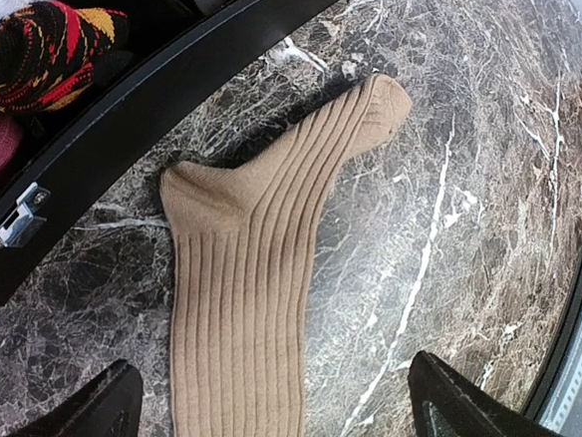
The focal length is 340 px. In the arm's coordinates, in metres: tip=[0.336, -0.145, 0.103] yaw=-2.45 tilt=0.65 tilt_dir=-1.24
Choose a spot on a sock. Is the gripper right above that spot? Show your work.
Sock: pixel (34, 63)
Going straight down, the gripper lands at: (234, 329)
Offset right in the image ≈ -0.080 m
Offset up in the image ≈ 0.096 m
Image right, in the arm's axes = (cos(yaw), sin(yaw)) = (cos(-2.45), sin(-2.45)) = (-0.770, -0.638)
Image up, in the arm's axes = (-sin(yaw), cos(yaw)) = (0.638, -0.770)
Move = offset right × image right + offset up × image up = -0.080 × (-0.770, -0.638) + 0.096 × (0.638, -0.770) = (0.123, -0.023) m
Target = tip + move = (0.336, -0.145) + (0.123, -0.023) = (0.459, -0.168) m
Length of the move = √(0.123² + (-0.023)²) = 0.125 m
Lined up (within 0.02 m)? 0.125 ≥ 0.02, so no
